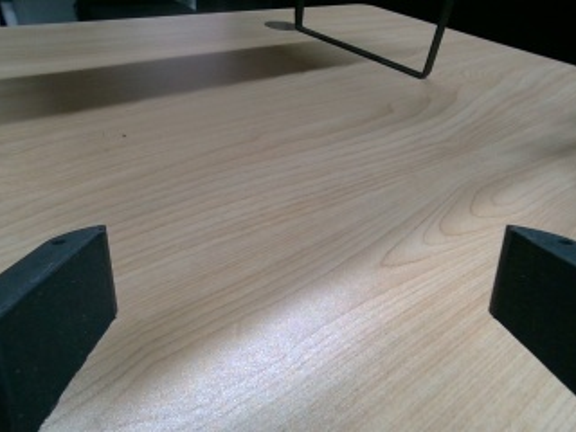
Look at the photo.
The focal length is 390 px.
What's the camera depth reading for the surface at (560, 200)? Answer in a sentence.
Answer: From the lens, the surface at (560, 200) is about 32.9 cm away.
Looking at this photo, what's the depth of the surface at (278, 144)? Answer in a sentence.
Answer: The estimated depth of the surface at (278, 144) from the camera is 34.5 cm.
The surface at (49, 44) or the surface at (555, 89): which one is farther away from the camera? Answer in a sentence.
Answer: Of the surface at (49, 44) and the surface at (555, 89), the one farther from the camera is the surface at (555, 89).
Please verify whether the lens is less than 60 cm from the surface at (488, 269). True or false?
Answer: true
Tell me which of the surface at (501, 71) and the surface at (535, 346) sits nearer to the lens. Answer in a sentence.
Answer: Between the surface at (501, 71) and the surface at (535, 346), the one closer to the camera is the surface at (535, 346).
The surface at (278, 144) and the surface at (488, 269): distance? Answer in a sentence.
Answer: Taking depth into account, the surface at (278, 144) and the surface at (488, 269) are 18.9 cm apart.
